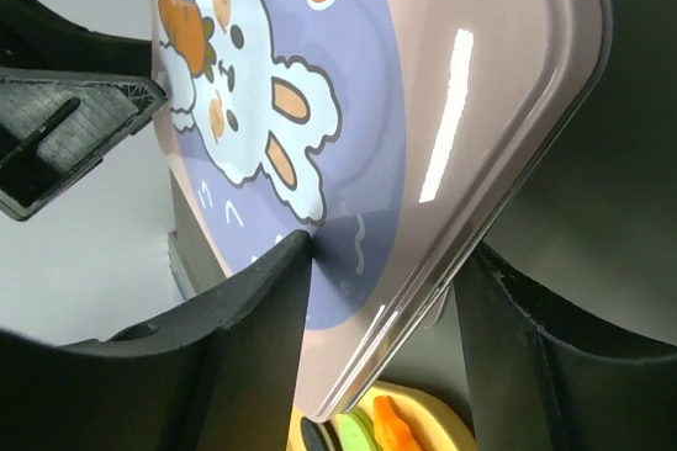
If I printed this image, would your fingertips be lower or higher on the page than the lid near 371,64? lower
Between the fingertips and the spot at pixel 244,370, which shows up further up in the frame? the fingertips
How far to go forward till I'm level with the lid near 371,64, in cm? 0.5 centimeters
